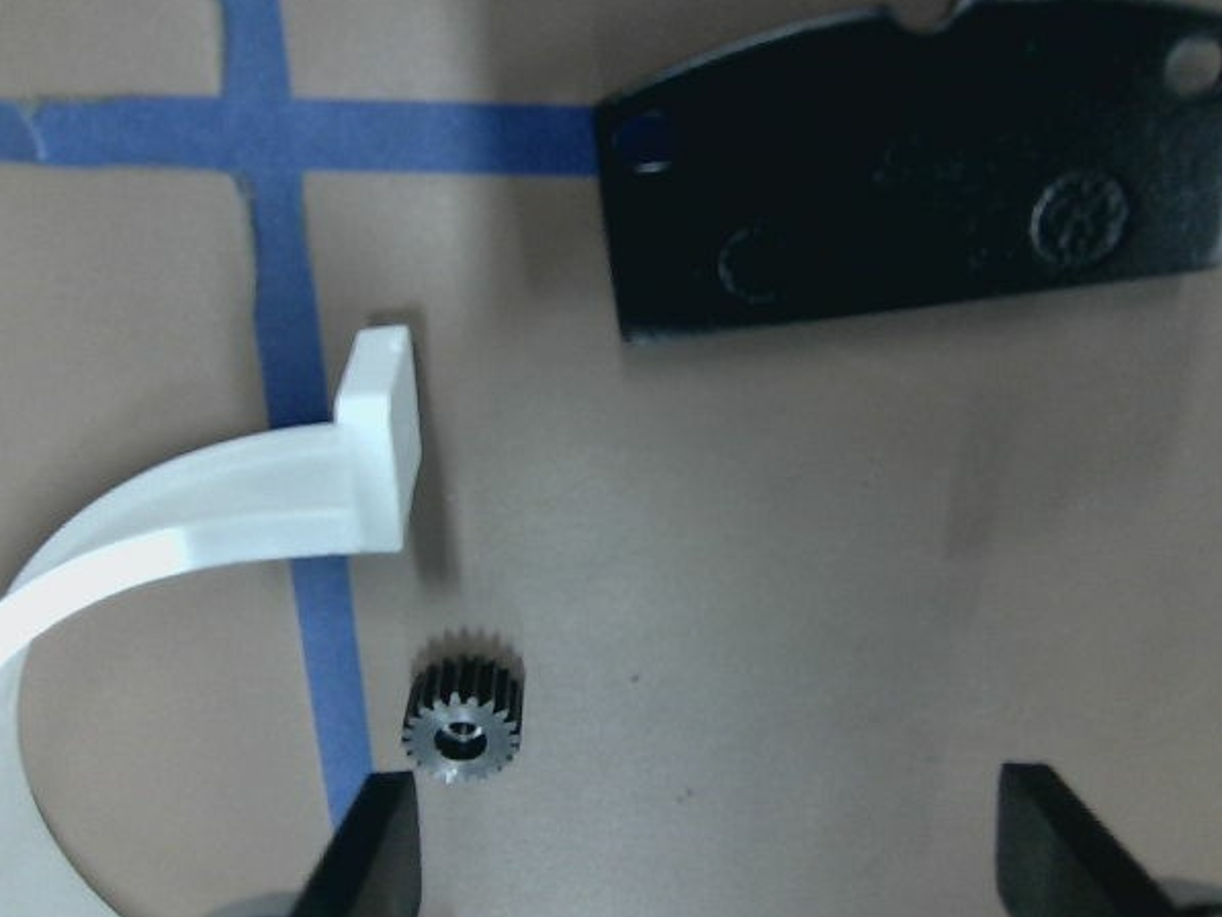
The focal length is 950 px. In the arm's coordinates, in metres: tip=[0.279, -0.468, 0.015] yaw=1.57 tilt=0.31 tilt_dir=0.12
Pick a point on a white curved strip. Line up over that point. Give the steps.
White curved strip: pixel (175, 529)
Where the gripper would land: (687, 691)
Offset right in the picture ≈ -0.076 m
Offset up in the picture ≈ 0.053 m
Picture right, in the arm's axes = (cos(yaw), sin(yaw)) = (cos(1.57), sin(1.57)) = (0.001, 1.000)
Picture up, in the arm's axes = (-sin(yaw), cos(yaw)) = (-1.000, 0.001)
Move = offset right * picture right + offset up * picture up = -0.076 * (0.001, 1.000) + 0.053 * (-1.000, 0.001) = (-0.053, -0.076) m
Goal = tip + move = (0.279, -0.468) + (-0.053, -0.076) = (0.226, -0.544) m
Length of the move = sqrt((-0.053)^2 + (-0.076)^2) = 0.093 m
Lined up before the move (within 0.02 m)? 0.093 >= 0.02, so no
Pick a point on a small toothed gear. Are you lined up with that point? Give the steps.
Small toothed gear: pixel (461, 709)
Where the gripper would land: (687, 691)
Offset right in the picture ≈ -0.042 m
Offset up in the picture ≈ 0.007 m
Picture right, in the arm's axes = (cos(yaw), sin(yaw)) = (cos(1.57), sin(1.57)) = (0.001, 1.000)
Picture up, in the arm's axes = (-sin(yaw), cos(yaw)) = (-1.000, 0.001)
Move = offset right * picture right + offset up * picture up = -0.042 * (0.001, 1.000) + 0.007 * (-1.000, 0.001) = (-0.007, -0.042) m
Goal = tip + move = (0.279, -0.468) + (-0.007, -0.042) = (0.272, -0.510) m
Length of the move = sqrt((-0.007)^2 + (-0.042)^2) = 0.043 m
Lined up (within 0.02 m)? 0.043 >= 0.02, so no
